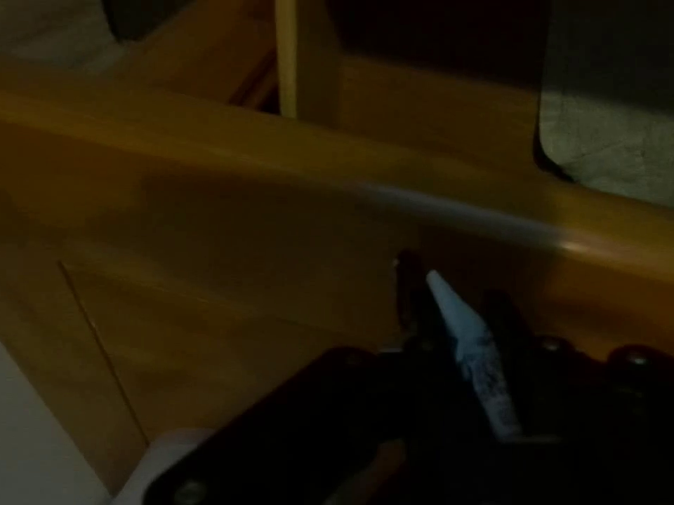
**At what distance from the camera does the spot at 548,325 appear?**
192 mm

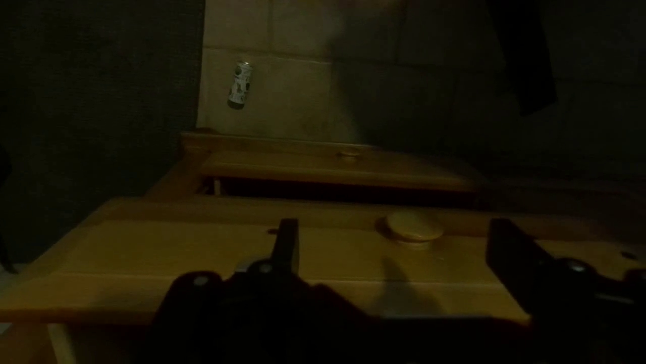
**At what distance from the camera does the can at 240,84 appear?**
831 mm

